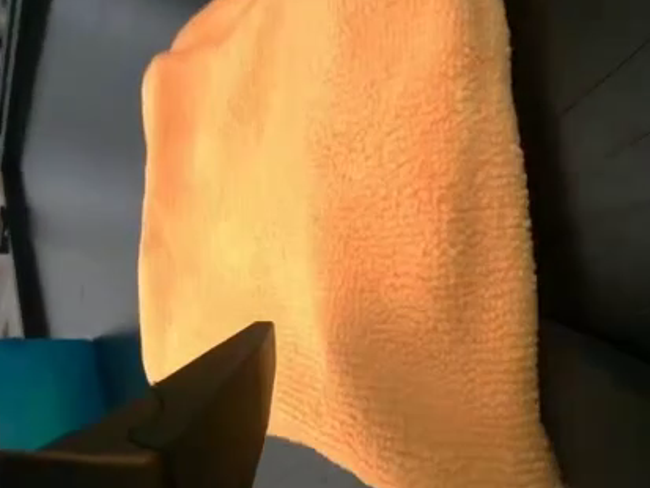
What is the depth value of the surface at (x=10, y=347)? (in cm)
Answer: 35.9 cm
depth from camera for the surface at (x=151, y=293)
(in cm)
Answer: 22.4 cm
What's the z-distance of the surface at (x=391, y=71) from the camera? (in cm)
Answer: 11.2 cm
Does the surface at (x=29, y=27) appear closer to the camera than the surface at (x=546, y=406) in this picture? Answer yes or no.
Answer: No
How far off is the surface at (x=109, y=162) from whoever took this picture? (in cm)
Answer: 33.8 cm
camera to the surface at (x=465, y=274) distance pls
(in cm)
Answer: 9.9 cm
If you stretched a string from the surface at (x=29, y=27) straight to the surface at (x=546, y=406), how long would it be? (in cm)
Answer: 60.0 cm
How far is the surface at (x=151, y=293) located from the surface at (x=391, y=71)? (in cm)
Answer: 15.4 cm
